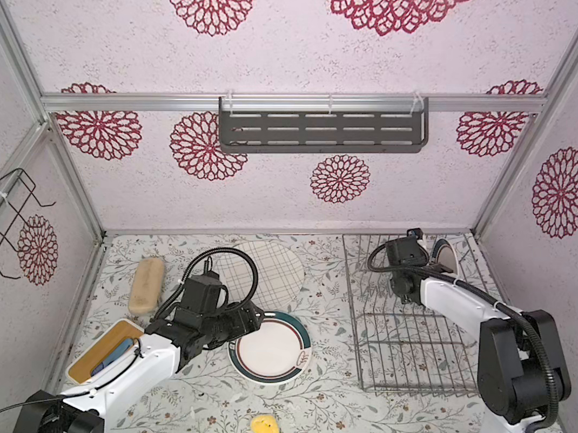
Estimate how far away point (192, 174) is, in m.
1.119
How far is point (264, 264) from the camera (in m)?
1.152
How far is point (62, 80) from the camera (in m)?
0.911
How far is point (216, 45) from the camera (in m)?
0.859
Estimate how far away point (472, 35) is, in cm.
85.1
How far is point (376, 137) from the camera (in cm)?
94.7
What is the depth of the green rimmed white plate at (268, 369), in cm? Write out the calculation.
Endpoints: (235, 369), (302, 369)
Real size ≈ 15.5 cm
Size in pixels = 302 − 235 = 67 px
Focal length ≈ 400 px
Depth = focal length × real size / size in pixels = 400 × 15.5 / 67 = 92.5 cm
